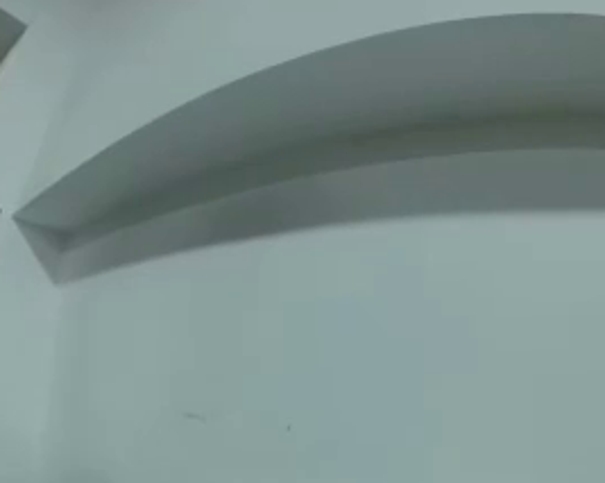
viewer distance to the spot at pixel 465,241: 15.9 inches.
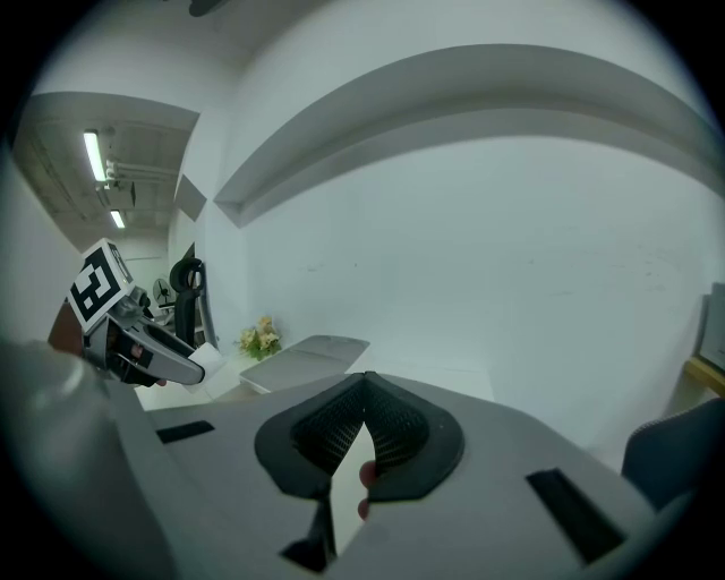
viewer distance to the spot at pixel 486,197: 11.9 inches.
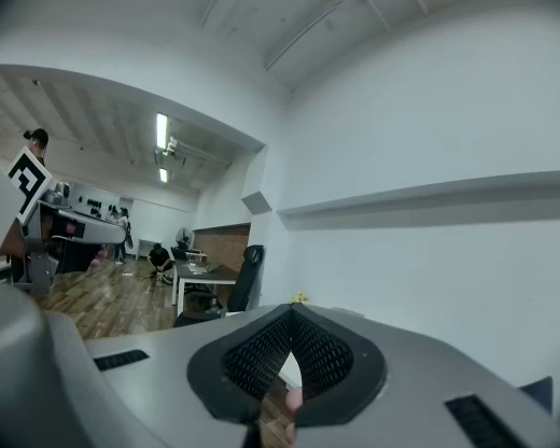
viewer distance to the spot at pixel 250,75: 55.6 inches.
